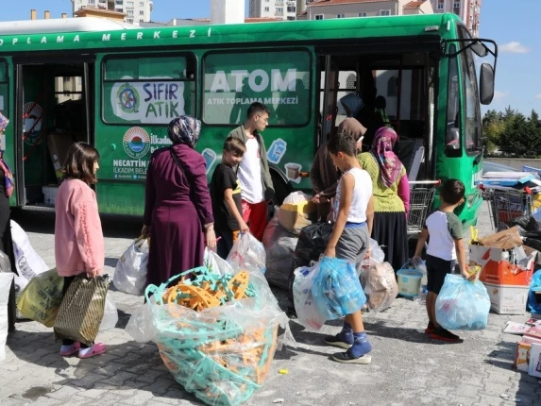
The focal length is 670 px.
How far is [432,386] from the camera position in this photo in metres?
4.49

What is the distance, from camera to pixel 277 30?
858 centimetres

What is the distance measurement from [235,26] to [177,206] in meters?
4.57

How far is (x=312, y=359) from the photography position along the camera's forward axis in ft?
16.3

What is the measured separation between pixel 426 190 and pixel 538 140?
4887 cm

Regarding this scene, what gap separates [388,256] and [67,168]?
3.30m

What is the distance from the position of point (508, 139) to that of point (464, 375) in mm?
51952

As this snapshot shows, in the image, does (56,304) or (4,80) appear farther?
(4,80)

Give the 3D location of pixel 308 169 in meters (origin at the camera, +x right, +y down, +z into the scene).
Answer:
(0.48, -0.43, 8.53)

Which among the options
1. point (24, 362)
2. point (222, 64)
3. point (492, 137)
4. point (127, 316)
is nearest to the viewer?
point (24, 362)

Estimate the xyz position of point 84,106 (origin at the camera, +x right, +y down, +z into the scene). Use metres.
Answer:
(-3.04, -1.58, 10.81)

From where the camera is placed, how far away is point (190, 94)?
9.15 m

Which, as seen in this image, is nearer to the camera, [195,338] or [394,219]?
[195,338]

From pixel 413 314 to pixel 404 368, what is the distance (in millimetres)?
1460

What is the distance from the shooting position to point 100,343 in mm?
5094

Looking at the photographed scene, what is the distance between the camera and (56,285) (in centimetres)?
489

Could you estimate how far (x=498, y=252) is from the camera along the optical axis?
6.29 metres

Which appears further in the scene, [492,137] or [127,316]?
[492,137]

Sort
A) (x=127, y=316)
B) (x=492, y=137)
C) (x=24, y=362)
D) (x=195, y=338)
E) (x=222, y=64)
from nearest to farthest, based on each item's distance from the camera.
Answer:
(x=195, y=338), (x=24, y=362), (x=127, y=316), (x=222, y=64), (x=492, y=137)

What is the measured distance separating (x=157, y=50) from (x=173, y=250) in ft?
16.5

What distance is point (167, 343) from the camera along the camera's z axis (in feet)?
13.4

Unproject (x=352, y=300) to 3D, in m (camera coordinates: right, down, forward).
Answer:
(0.58, 0.69, 4.72)

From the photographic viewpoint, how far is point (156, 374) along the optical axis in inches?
180
